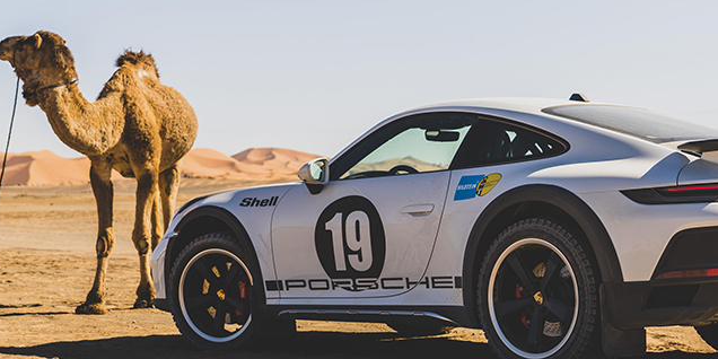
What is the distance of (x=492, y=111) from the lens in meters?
7.02

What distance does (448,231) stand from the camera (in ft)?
22.3

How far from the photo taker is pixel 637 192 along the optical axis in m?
5.98

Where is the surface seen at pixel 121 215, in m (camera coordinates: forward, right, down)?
(33.44, -7.40, 1.11)

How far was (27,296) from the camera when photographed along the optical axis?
12.9 meters

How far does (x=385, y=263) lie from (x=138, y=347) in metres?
2.50

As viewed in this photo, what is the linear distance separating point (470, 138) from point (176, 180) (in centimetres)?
743

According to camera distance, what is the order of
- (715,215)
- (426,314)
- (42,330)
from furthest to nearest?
(42,330), (426,314), (715,215)

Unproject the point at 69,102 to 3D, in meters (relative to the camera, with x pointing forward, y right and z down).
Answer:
(10.52, -2.83, -0.76)

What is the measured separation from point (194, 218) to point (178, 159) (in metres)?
5.32

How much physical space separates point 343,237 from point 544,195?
1.63 metres

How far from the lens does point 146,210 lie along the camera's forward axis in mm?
11888

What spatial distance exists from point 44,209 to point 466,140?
33621 mm

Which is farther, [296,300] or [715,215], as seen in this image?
[296,300]

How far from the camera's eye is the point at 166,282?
332 inches

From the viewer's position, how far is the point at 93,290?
11222mm

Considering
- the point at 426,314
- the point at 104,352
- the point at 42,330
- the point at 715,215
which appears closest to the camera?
the point at 715,215

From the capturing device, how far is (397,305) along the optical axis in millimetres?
7088

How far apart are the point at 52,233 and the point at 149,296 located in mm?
15514

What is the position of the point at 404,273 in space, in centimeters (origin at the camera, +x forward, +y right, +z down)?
(705, 30, 61)

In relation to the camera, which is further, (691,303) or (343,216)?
(343,216)

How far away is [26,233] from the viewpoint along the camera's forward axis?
2619cm
